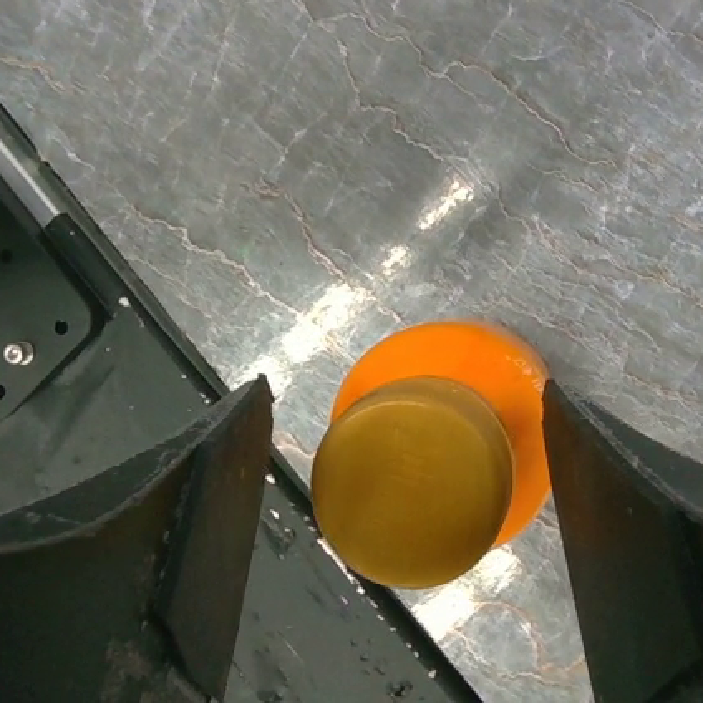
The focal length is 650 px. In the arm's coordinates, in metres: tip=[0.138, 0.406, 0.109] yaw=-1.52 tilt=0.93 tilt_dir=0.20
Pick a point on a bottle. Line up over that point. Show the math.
Bottle: pixel (428, 466)
Where the gripper would land: (407, 396)
Offset right in the picture ≈ 0.009 m
Offset up in the picture ≈ -0.010 m
Picture right, in the arm's axes = (cos(yaw), sin(yaw)) = (cos(-1.52), sin(-1.52)) = (0.051, -0.999)
Picture up, in the arm's axes = (-sin(yaw), cos(yaw)) = (0.999, 0.051)
Move = offset right · picture right + offset up · picture up = 0.009 · (0.051, -0.999) + (-0.010) · (0.999, 0.051) = (-0.010, -0.010) m
Goal = tip + move = (0.138, 0.406) + (-0.010, -0.010) = (0.128, 0.396) m
Length of the move = √((-0.010)² + (-0.010)²) = 0.014 m
Already lined up (within 0.02 m)? 0.014 < 0.02, so yes
